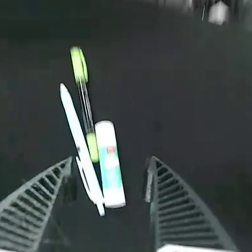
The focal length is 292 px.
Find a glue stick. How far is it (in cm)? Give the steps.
Position in the image: (108, 167)
Opposite edges: (102, 121), (115, 207)
Size in the image = √((115 − 102)² + (207 − 121)²) = 87 px
Physical size ≈ 8.6 cm
Depth = focal length × physical size ÷ size in the image = 292 × 8.6 ÷ 87 = 28.9 cm
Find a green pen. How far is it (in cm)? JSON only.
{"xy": [80, 73], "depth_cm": 31.9}
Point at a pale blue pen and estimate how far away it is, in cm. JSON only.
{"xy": [73, 125], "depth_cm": 30.2}
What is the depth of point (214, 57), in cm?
34.4
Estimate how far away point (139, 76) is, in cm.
32.9
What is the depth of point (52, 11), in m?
0.353
